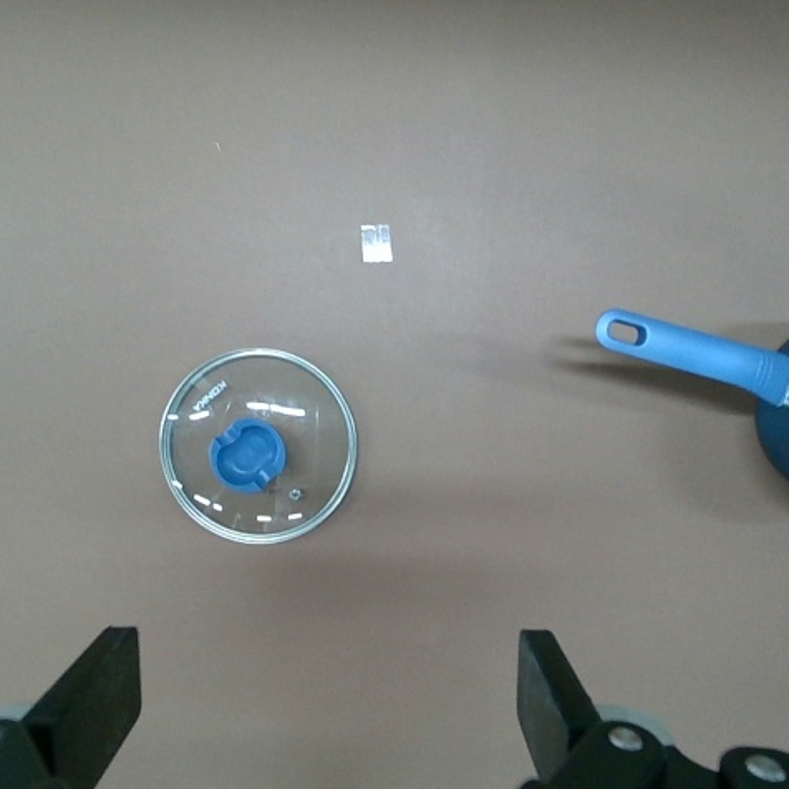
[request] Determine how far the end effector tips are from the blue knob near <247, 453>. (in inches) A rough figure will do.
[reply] approx. 15 in
